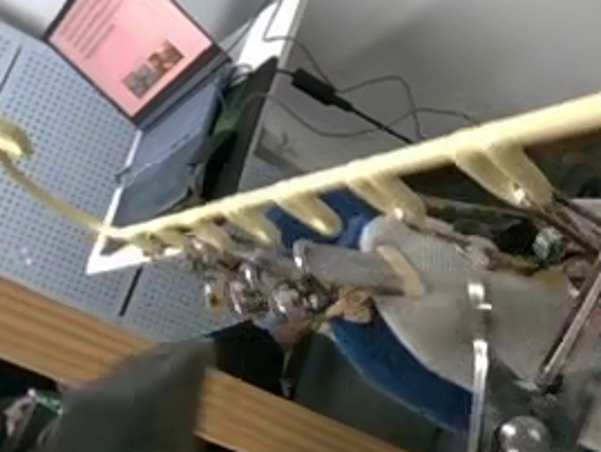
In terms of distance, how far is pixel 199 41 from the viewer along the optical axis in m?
1.325

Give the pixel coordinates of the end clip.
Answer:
[528,403]

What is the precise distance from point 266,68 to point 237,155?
0.132m

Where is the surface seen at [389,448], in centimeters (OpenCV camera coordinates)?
(7.0, 17.4, 67.2)

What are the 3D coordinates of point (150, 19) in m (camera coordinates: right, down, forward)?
(-0.227, -0.314, 1.357)

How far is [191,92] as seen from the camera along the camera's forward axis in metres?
1.433

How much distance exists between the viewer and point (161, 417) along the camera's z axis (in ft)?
0.294

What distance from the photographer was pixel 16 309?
561mm

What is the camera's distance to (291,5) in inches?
48.20

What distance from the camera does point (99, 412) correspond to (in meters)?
0.084

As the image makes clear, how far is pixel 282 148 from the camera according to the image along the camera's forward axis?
1.154 m

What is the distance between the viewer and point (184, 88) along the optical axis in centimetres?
144.8
